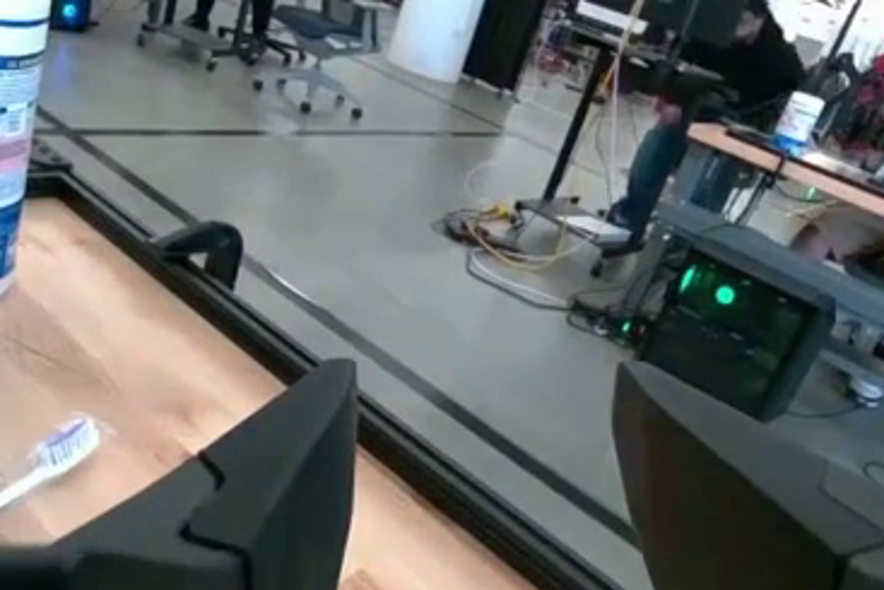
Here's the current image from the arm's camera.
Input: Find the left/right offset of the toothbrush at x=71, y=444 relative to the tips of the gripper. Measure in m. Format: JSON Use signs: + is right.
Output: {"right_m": -0.187}
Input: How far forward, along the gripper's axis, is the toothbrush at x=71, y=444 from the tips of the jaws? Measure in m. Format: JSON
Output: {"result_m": 0.248}
